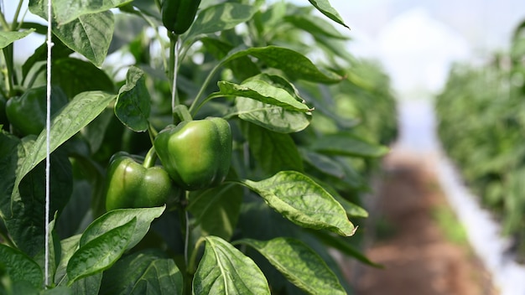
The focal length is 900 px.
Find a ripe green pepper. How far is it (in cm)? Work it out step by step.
Pixel: (195, 152)
Edges: (158, 157), (231, 147)
Size in pixels = √((231 - 158)² + (157 - 147)²) = 74 px
True size ≈ 7.7 cm
Depth = focal length × true size / size in pixels = 900 × 7.7 / 74 = 93.6 cm
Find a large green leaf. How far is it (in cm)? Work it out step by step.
Pixel: (64, 128)
Edges: (11, 194), (103, 92)
Size in pixels = √((103 - 11)² + (194 - 92)²) = 137 px
True size ≈ 14.0 cm
Depth = focal length × true size / size in pixels = 900 × 14.0 / 137 = 92.0 cm
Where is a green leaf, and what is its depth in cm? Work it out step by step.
Pixel: (286, 63)
Edges: (231, 50), (342, 78)
Size in pixels = √((342 - 231)² + (78 - 50)²) = 114 px
True size ≈ 13.4 cm
Depth = focal length × true size / size in pixels = 900 × 13.4 / 114 = 105.8 cm
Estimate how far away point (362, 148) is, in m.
1.398
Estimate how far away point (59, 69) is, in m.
1.134
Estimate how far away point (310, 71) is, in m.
1.076
